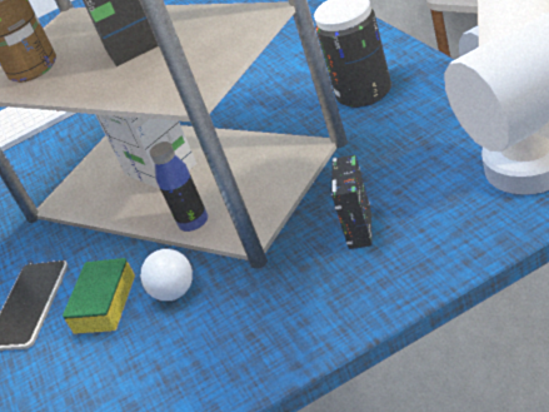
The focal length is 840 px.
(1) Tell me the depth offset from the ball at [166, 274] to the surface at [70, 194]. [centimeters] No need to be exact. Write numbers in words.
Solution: twenty-seven centimetres
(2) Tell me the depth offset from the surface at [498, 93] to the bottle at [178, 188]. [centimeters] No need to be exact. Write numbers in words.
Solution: forty-five centimetres
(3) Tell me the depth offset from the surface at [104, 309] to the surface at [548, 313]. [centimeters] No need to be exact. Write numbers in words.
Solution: eighty-nine centimetres
